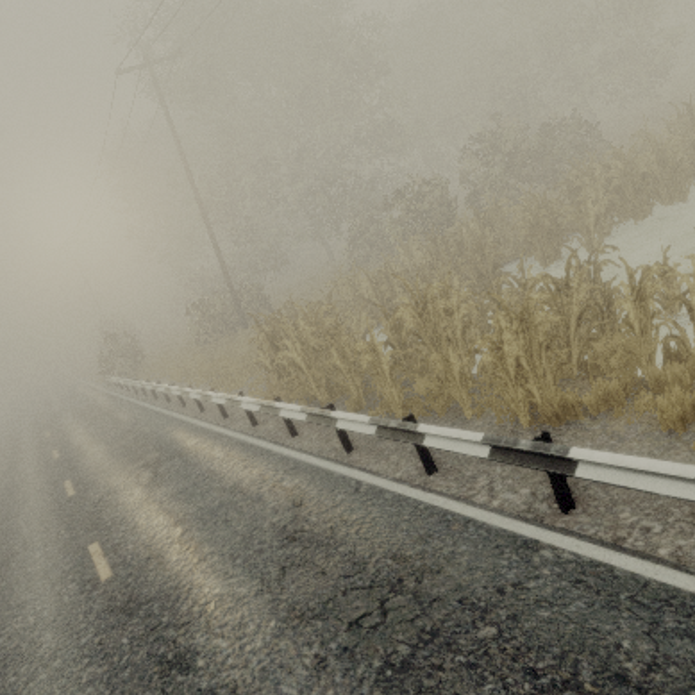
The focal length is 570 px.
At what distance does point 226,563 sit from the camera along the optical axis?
682 cm

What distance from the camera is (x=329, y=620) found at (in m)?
5.12

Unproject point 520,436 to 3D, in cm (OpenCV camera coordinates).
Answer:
(215, 120, 764)

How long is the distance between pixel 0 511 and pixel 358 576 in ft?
43.0

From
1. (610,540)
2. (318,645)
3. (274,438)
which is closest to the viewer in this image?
(318,645)

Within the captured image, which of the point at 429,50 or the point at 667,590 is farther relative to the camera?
the point at 429,50

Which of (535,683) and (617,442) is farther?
(617,442)

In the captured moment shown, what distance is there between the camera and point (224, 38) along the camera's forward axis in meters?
29.3

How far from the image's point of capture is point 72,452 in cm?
1729

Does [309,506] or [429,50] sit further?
[429,50]

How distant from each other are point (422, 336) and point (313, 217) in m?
23.6

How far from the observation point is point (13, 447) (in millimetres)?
24420

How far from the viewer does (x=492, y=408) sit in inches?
339

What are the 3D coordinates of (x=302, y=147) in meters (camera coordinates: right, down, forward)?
(-2.58, -10.09, 31.03)

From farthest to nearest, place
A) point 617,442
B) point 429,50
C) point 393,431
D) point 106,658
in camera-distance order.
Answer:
point 429,50, point 393,431, point 617,442, point 106,658

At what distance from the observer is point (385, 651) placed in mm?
4533

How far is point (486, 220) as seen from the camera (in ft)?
57.9

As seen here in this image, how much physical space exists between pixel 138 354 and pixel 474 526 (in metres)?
30.1

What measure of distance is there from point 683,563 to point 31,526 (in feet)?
40.1

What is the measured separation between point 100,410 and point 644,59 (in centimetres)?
3113
